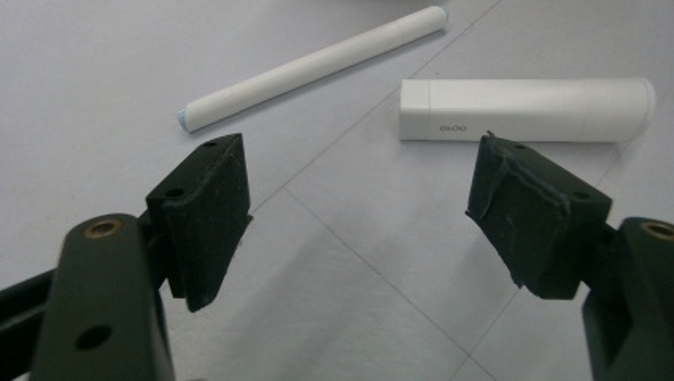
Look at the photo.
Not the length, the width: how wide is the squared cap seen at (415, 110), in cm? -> Around 1.1 centimeters.
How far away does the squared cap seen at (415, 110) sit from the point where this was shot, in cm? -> Around 13.7 centimeters.
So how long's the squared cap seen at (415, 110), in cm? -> Around 2.4 centimeters.
